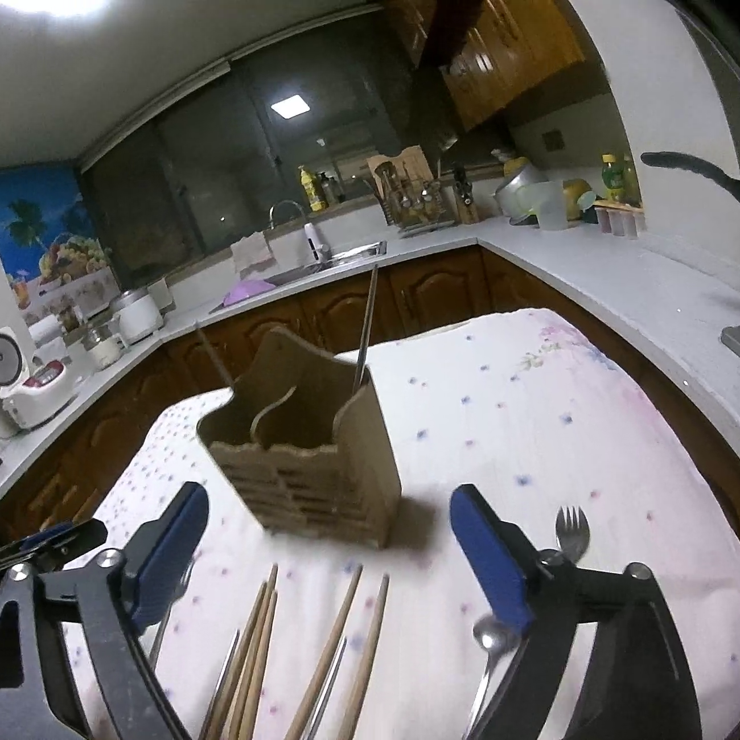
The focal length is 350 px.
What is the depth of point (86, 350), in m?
1.404
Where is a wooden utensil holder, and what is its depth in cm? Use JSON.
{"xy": [314, 456], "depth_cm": 24.2}
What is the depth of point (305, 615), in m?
0.242
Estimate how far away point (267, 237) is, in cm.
172.6
